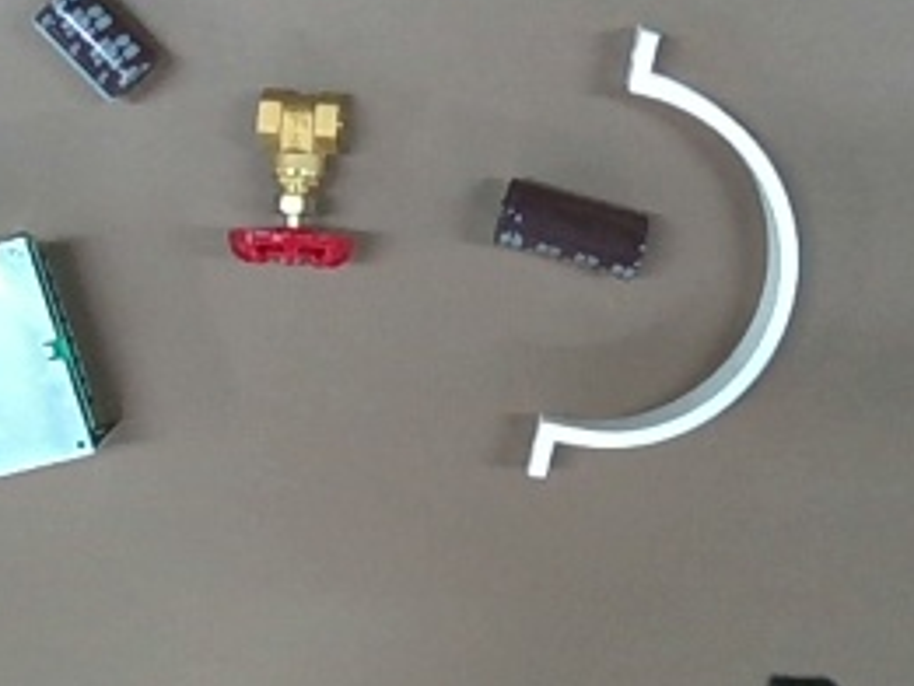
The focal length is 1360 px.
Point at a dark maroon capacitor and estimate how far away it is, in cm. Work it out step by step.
Pixel: (590, 232)
Edge pixels: (503, 210), (645, 247)
Size in the image = √((645 - 503)² + (247 - 210)²) = 147 px
Real size ≈ 6.2 cm
Depth = focal length × real size / size in the image = 1360 × 6.2 / 147 = 57.4 cm
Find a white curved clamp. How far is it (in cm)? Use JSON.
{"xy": [674, 418], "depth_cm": 58.5}
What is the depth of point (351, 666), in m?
0.639
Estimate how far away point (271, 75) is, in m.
0.587
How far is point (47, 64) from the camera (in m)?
0.589
